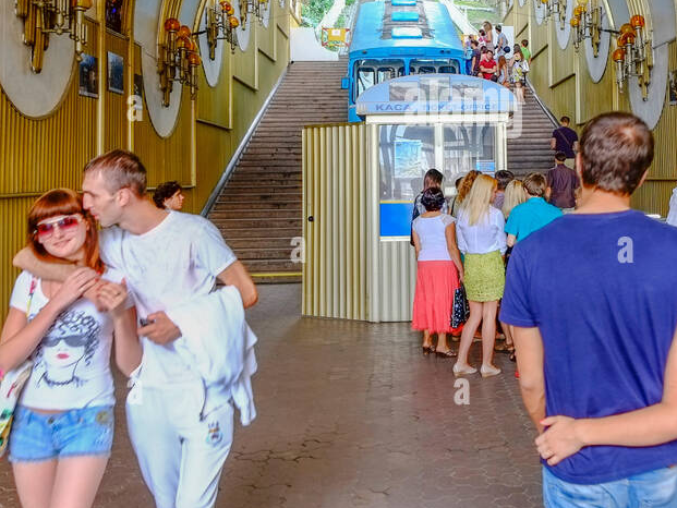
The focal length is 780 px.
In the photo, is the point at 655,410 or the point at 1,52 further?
the point at 1,52

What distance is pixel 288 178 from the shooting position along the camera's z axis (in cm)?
1686

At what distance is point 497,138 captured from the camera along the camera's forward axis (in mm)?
9178

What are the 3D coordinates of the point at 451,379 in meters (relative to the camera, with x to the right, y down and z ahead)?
(0.95, 1.02, 6.46)

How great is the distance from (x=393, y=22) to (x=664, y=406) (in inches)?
1022

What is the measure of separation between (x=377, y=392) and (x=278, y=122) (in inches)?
621

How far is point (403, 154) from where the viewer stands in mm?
9051

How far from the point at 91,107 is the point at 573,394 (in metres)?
9.07

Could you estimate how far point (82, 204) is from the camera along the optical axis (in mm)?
2622

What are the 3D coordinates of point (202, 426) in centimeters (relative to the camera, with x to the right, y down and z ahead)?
(-41, 53, 261)

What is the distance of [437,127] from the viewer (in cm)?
905

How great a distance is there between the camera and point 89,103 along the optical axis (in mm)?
9809

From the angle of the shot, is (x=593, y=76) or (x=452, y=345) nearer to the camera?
(x=452, y=345)

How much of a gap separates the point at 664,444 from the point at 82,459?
173 centimetres

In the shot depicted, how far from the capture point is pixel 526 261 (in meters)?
1.74

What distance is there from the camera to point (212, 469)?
2652mm

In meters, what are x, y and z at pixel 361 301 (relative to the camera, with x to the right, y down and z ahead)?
(0.30, 0.54, 9.38)

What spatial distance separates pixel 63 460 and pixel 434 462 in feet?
8.11

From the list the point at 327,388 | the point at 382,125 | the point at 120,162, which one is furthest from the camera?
the point at 382,125

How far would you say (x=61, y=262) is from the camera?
99.9 inches

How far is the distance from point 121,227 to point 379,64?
16.1 metres

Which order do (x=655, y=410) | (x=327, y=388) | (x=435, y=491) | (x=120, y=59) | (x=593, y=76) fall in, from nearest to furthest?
(x=655, y=410), (x=435, y=491), (x=327, y=388), (x=120, y=59), (x=593, y=76)

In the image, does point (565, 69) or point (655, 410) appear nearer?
point (655, 410)
